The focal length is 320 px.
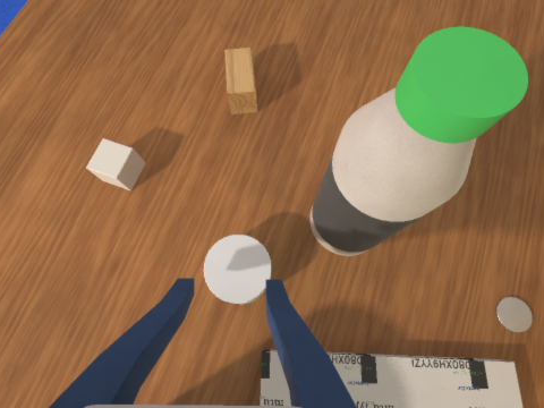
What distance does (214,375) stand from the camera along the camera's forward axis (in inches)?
7.91

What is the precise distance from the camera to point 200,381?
20.0cm

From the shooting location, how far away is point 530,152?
250mm

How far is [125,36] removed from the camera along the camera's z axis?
0.287 meters

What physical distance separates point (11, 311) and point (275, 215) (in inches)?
7.58

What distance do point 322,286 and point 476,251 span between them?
109 mm

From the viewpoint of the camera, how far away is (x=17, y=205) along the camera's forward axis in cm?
23.6

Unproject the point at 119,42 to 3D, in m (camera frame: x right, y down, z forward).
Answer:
(-0.138, -0.146, 0.285)

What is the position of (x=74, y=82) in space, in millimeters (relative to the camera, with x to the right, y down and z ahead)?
(-172, -105, 271)

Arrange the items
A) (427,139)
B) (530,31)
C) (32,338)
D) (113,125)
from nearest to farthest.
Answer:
(427,139)
(32,338)
(113,125)
(530,31)

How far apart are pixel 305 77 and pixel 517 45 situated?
0.182 m

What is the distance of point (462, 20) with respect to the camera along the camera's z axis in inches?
11.44

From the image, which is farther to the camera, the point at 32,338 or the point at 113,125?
the point at 113,125

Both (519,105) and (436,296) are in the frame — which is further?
(519,105)

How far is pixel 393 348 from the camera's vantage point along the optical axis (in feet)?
0.678

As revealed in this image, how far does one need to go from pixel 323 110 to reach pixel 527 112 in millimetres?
159

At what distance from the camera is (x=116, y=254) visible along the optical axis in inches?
8.84
